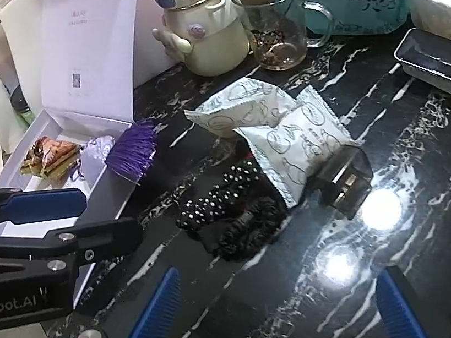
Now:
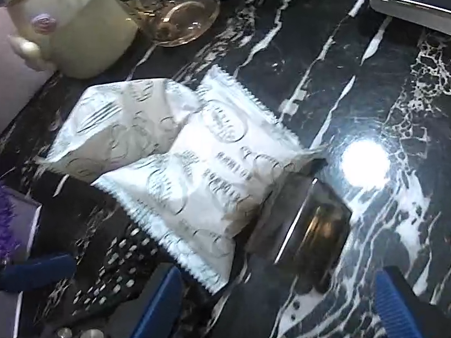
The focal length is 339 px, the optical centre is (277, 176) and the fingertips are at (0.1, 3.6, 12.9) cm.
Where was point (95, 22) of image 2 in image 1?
[226, 40]
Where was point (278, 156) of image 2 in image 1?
[339, 138]
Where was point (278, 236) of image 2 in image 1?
[329, 184]
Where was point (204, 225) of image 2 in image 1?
[295, 163]
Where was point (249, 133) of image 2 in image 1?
[325, 123]
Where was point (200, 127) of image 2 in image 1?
[301, 114]
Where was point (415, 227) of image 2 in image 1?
[408, 193]
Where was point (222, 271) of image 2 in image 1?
[296, 195]
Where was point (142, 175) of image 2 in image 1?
[264, 132]
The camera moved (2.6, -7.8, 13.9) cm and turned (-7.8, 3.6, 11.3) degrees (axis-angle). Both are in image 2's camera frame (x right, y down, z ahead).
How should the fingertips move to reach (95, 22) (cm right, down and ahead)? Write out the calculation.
Match in image 1: (226, 40)
Lens distortion: too large to triangulate
Depth by eye ≈ 23.7 cm
Right of the camera ≈ -15.5 cm
Down from the camera ≈ -13.1 cm
From the fingertips = (right, down, depth) − fingertips = (-15.5, -13.1, 23.7) − (0.1, 3.6, 12.9) = (-15.6, -16.7, 10.8) cm
Between the fingers? no
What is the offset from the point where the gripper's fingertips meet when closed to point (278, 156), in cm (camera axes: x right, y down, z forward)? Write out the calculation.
Match in image 1: (339, 138)
Lens distortion: small
Corrected for the turn = (339, 138) rotated by (7.8, -3.6, -11.3) degrees = (305, 81)
Shift in y = 81 − 156 = -75 px
Pixels from centre = 81 − 176 = -95 px
Depth = (focal length × move down − pixels from centre × move ahead) ÷ shift = (339 × (-7.8) − (-95) × 13.9) ÷ (-75) = (-2644.2 − (-1320.5)) ÷ (-75) = -1323.7 ÷ (-75) = 17.6 cm
Right of the camera = (x − centre x) × depth ÷ focal length = (278 − 277) × 17.6 ÷ 339 = 0.1 cm
Down from the camera = (y − centre y) × depth ÷ focal length = (156 − 176) × 17.6 ÷ 339 = -1.0 cm
From the fingertips = (right, down, depth) − fingertips = (0.1, -1.0, 17.6) − (0.1, 3.6, 12.9) = (0.0, -4.6, 4.7) cm
Between the fingers? no
